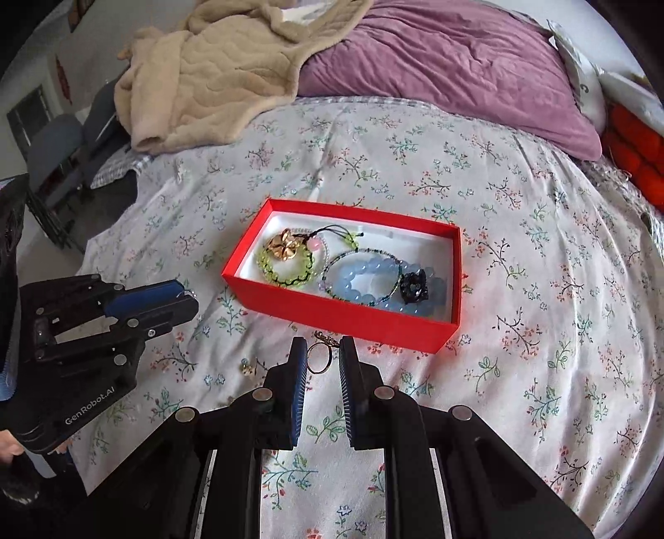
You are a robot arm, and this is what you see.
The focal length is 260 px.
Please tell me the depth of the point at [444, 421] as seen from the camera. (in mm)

roughly 62 millimeters

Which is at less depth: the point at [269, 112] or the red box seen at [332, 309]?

the red box seen at [332, 309]

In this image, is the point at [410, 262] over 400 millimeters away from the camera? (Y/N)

N

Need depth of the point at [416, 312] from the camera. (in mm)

roughly 173 millimeters

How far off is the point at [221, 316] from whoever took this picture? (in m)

roughly 0.227 meters

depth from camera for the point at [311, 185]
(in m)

roughly 0.328 meters

